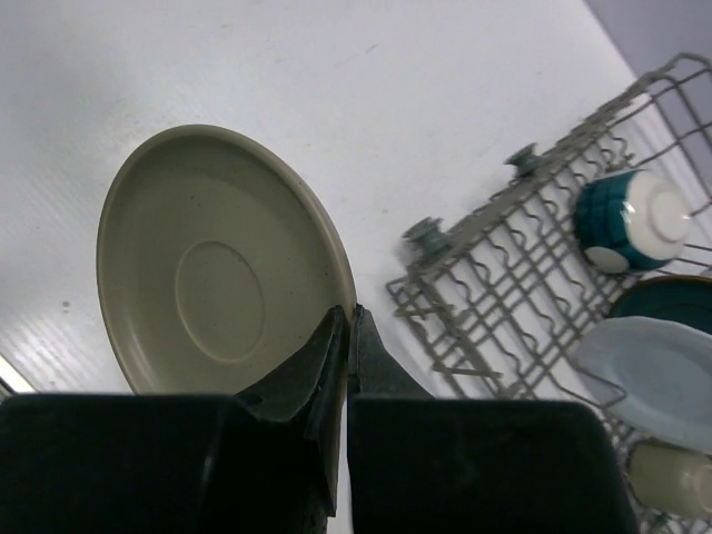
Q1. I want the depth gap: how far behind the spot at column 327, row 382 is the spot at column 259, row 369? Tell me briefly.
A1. Depth difference is 95 mm.

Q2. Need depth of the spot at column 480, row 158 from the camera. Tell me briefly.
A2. About 444 mm.

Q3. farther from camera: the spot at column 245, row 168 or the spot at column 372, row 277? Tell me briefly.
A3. The spot at column 372, row 277 sits farther back.

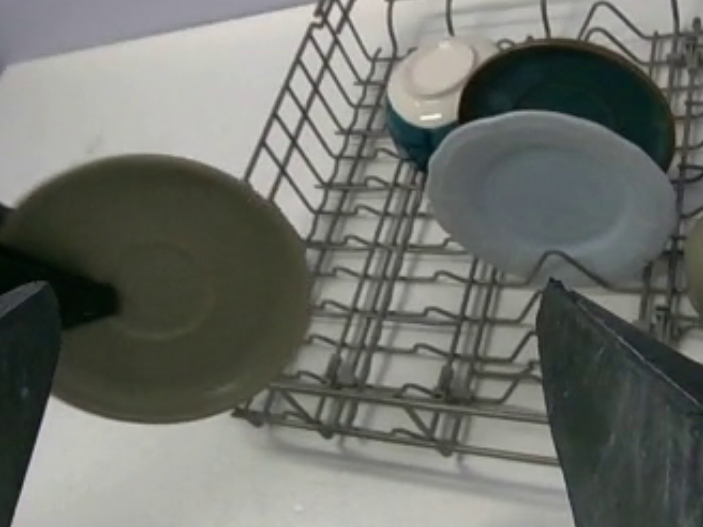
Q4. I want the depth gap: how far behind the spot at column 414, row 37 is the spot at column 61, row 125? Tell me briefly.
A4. Depth difference is 172 mm.

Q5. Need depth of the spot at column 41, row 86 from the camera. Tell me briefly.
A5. About 1013 mm.

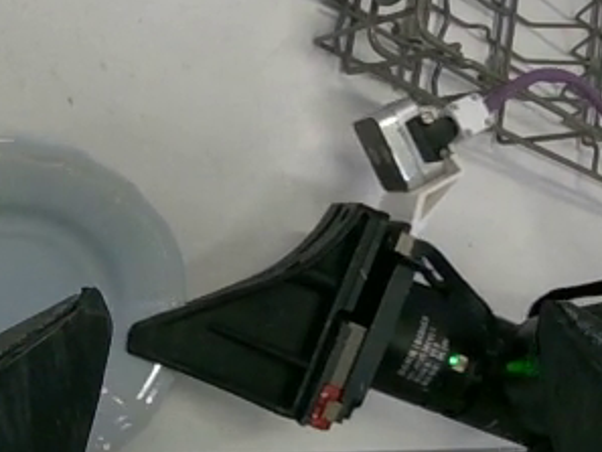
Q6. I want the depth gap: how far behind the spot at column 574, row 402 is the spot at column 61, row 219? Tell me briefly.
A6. Depth difference is 240 mm.

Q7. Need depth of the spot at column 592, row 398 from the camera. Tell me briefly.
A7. About 114 mm.

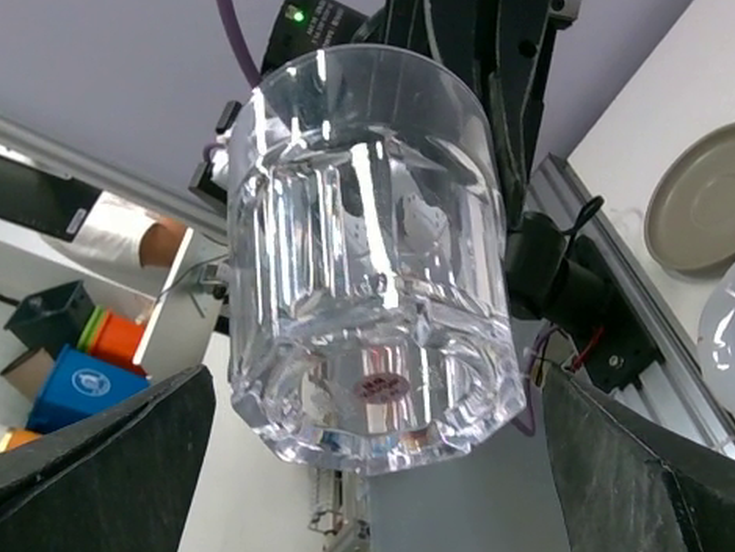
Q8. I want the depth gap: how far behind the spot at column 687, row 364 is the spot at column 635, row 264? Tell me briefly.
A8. Depth difference is 111 mm.

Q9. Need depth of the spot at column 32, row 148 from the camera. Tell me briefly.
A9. About 803 mm.

